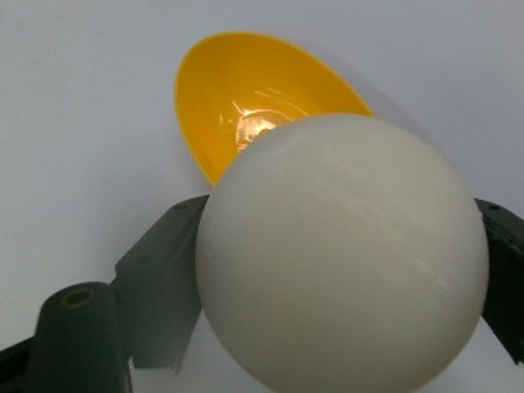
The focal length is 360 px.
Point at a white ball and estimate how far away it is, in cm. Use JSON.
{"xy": [341, 252], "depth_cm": 6.7}
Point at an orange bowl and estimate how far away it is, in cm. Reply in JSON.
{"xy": [241, 99], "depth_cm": 19.5}
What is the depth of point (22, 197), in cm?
21.7
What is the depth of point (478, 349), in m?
0.183
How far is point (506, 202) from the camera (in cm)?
20.0
